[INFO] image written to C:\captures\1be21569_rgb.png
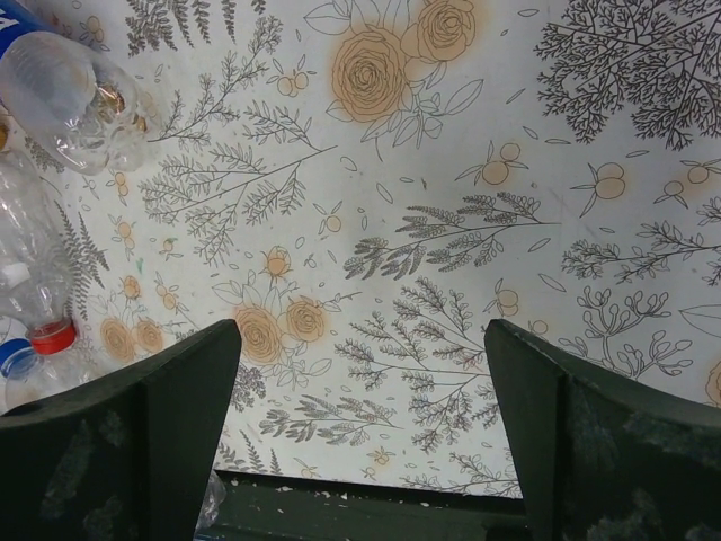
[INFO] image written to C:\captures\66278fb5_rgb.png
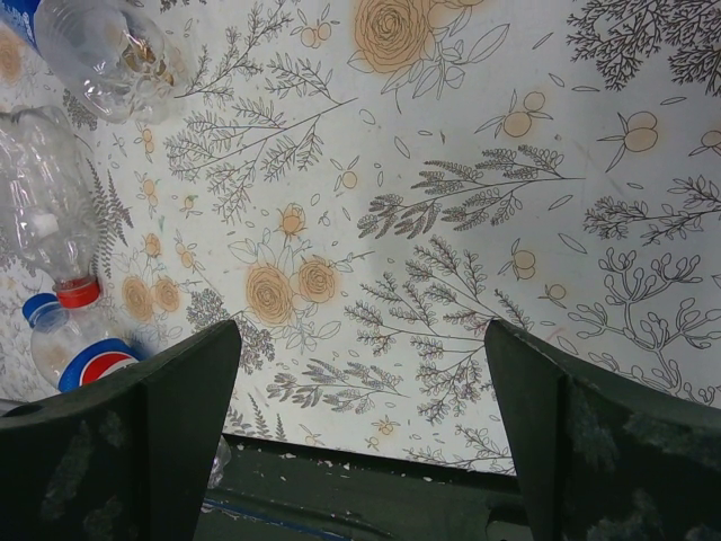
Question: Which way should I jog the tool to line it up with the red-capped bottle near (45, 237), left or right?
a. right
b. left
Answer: b

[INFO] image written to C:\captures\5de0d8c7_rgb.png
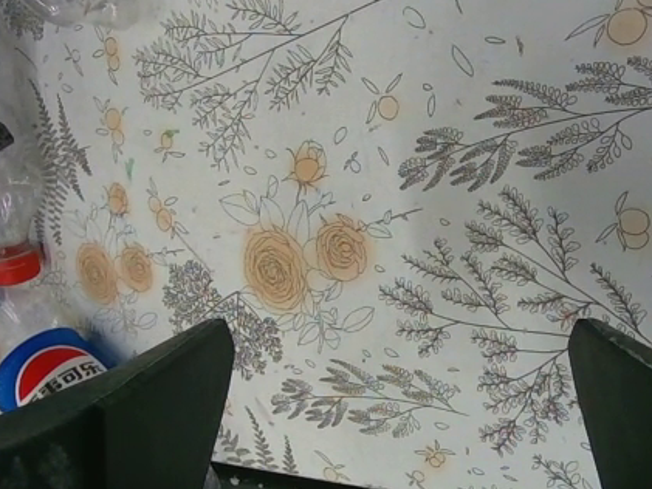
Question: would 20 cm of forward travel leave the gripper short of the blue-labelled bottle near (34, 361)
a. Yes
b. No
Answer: b

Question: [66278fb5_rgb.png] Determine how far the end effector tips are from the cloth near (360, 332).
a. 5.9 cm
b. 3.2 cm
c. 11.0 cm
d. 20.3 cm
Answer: c

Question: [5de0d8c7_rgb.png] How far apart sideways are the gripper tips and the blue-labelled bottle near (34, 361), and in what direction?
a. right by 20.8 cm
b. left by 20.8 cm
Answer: b

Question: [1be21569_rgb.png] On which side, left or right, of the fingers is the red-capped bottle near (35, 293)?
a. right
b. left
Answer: b

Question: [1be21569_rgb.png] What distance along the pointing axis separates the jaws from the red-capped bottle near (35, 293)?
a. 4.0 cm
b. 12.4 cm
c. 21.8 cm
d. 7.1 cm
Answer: b

